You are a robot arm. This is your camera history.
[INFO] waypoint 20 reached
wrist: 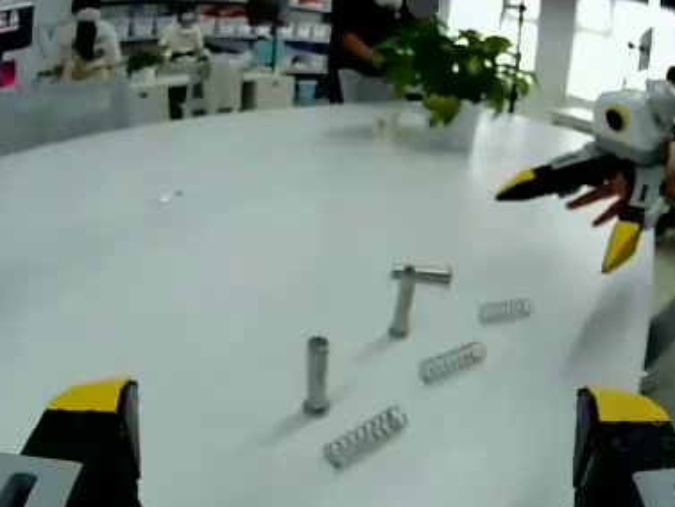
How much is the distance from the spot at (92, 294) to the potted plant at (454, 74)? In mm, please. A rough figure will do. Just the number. 813
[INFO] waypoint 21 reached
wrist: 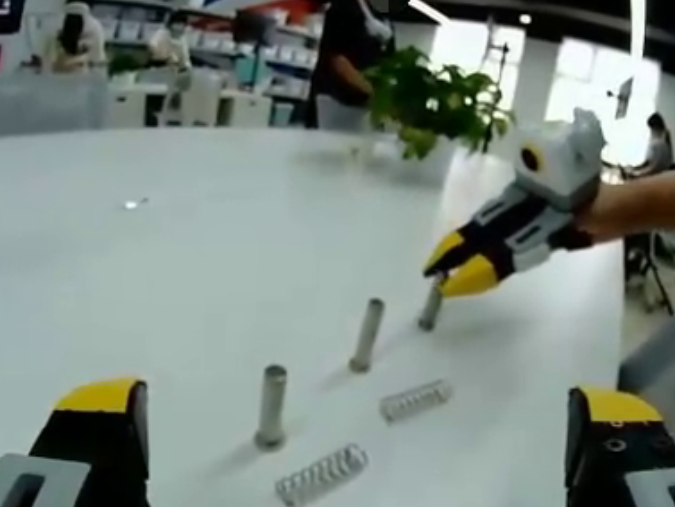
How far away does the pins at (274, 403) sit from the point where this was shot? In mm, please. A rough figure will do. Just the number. 184
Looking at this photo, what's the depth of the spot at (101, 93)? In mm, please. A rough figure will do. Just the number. 947
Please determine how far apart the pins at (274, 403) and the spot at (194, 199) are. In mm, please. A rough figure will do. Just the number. 429
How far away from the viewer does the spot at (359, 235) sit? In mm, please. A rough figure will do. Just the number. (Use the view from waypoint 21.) 525
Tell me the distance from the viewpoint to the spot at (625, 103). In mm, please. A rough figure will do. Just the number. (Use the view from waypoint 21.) 2702
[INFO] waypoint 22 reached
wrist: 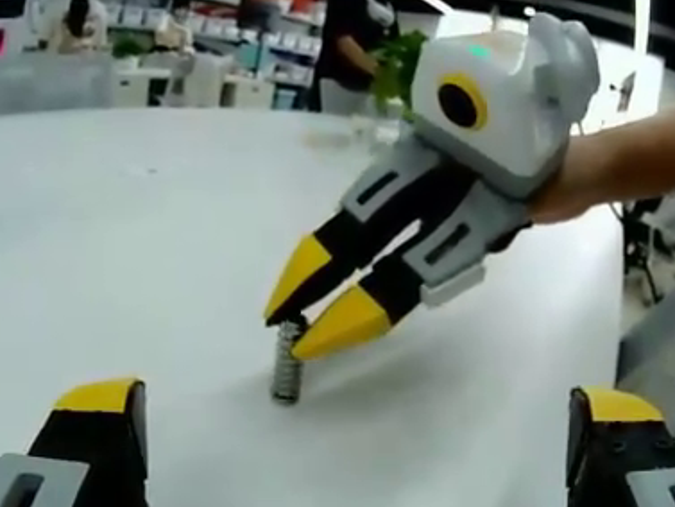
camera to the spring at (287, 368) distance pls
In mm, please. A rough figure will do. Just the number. 196
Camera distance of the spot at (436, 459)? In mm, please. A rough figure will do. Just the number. 183
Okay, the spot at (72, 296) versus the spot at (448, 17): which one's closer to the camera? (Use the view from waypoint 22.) spot at (72, 296)
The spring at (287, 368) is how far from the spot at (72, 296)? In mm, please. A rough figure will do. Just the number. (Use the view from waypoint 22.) 178
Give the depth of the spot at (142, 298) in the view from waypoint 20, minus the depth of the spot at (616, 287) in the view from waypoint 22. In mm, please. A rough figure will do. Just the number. -122
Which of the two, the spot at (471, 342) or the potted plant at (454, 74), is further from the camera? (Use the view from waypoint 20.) potted plant at (454, 74)
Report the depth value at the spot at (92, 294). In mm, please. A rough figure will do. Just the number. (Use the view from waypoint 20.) 305
